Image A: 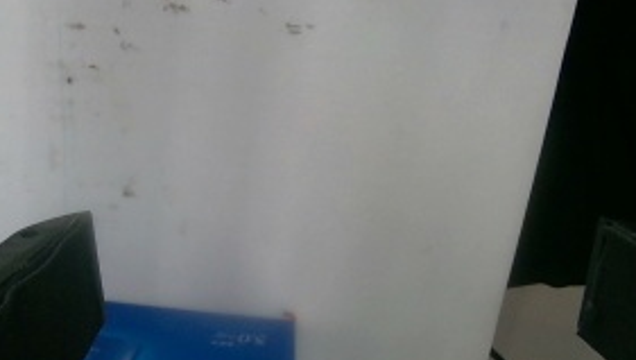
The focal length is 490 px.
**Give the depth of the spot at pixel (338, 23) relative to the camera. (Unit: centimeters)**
28.8 cm

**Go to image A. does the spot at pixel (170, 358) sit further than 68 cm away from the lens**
no

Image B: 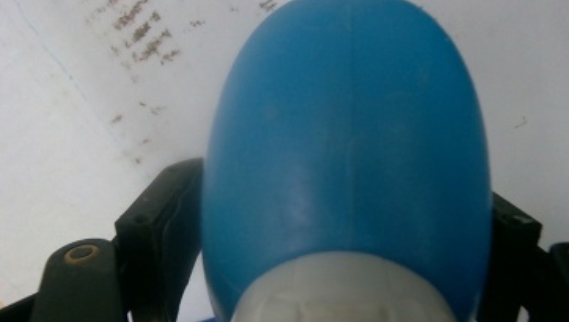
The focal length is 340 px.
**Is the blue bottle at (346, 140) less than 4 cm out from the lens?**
no

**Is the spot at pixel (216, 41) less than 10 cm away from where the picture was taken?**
no

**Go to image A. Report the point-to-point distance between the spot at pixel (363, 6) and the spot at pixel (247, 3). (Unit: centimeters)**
6.6 cm

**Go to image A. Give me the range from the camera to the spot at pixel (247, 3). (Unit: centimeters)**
28.2 cm

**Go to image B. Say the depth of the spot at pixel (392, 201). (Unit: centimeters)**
6.3 cm

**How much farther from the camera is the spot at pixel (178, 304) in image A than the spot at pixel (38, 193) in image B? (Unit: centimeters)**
6.9 cm

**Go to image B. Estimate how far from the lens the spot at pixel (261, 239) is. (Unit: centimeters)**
6.3 cm

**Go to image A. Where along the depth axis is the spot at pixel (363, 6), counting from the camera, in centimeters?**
28.7 cm

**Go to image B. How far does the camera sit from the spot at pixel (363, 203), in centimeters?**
6.2 cm

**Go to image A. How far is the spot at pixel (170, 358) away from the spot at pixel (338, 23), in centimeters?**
21.6 cm

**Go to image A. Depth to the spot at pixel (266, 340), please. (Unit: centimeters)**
30.5 cm

